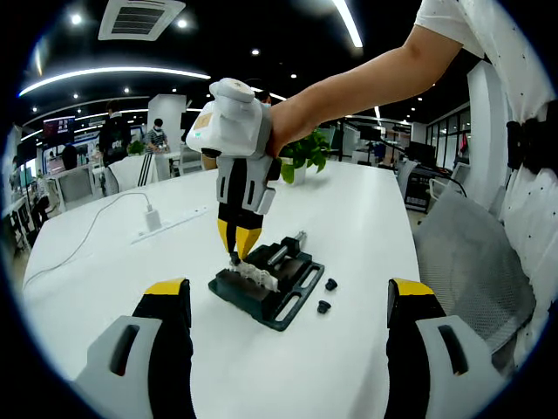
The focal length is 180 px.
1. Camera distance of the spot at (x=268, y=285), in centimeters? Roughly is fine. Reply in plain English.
In camera coordinates, the spot at (x=268, y=285) has a depth of 22 cm.
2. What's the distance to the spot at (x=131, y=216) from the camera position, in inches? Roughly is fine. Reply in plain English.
Relative to the camera, the spot at (x=131, y=216) sits at a depth of 18 in.
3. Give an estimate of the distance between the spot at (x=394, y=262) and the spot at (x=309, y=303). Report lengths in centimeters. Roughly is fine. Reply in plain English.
The segment joining the spot at (x=394, y=262) and the spot at (x=309, y=303) has a length of 21 cm.
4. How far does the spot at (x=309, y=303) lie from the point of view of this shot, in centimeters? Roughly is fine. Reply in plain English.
From where the picture was taken, the spot at (x=309, y=303) is about 24 cm away.
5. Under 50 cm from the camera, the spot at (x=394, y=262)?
Yes
